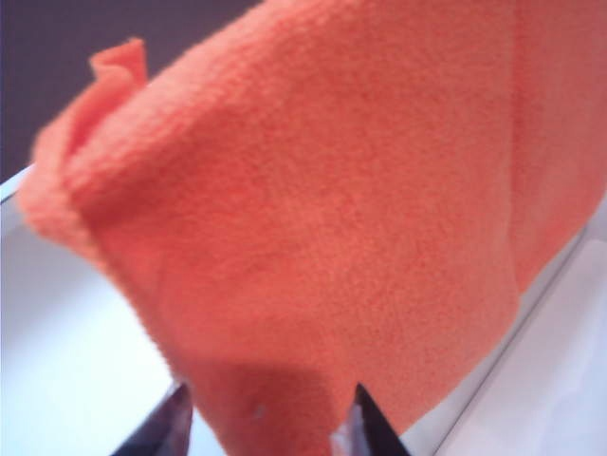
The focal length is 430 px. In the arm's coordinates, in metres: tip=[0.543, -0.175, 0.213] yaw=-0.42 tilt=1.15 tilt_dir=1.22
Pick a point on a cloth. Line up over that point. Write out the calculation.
Cloth: at (313, 208)
Where the gripper would land: (294, 432)
Gap right in the image ≈ 0.012 m
Gap up in the image ≈ 0.038 m
Image right, in the arm's axes = (cos(yaw), sin(yaw)) = (cos(-0.42), sin(-0.42)) = (0.913, -0.408)
Image up, in the arm's axes = (-sin(yaw), cos(yaw)) = (0.408, 0.913)
Move = gap right × image right + gap up × image up = 0.012 × (0.913, -0.408) + 0.038 × (0.408, 0.913) = (0.026, 0.030) m
New position = tip + move = (0.543, -0.175) + (0.026, 0.030) = (0.569, -0.145) m
Distance to move = √(0.026² + 0.030²) = 0.040 m
Lined up to begin with (within 0.02 m)? 0.040 ≥ 0.02, so no
